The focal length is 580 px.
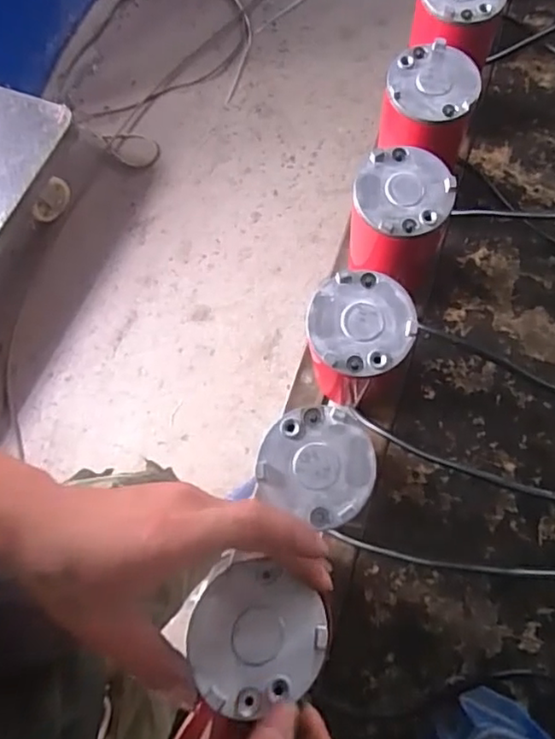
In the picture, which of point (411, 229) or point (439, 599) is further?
point (439, 599)

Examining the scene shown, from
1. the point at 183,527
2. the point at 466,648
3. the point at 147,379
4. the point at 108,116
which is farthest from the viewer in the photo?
the point at 108,116

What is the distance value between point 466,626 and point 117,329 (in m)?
1.192

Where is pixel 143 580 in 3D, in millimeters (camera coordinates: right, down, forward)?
(-63, 100, 315)

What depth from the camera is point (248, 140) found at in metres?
1.559

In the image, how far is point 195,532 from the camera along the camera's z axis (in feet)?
1.008

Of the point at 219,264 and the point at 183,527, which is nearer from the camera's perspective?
the point at 183,527

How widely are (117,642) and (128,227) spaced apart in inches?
54.45

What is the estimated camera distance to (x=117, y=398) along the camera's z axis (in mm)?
1448

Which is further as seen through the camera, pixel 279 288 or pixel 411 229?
pixel 279 288

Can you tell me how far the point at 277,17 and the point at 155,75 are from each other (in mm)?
413

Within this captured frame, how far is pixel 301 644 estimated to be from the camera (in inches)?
13.62

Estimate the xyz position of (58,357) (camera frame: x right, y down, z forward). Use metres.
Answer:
(-0.526, -0.045, 1.508)

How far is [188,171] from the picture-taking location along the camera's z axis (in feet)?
5.178

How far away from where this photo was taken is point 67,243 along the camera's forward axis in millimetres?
1579

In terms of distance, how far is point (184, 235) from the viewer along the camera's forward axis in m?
1.542

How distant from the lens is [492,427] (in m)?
0.536

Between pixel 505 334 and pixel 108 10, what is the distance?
69.21 inches

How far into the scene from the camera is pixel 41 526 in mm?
331

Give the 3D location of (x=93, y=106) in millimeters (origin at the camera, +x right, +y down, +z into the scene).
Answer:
(-529, -773, 1659)

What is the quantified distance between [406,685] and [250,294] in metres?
1.089

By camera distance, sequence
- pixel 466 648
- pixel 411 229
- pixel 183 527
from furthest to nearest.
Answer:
pixel 466 648 → pixel 411 229 → pixel 183 527

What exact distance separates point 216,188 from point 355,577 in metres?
1.258
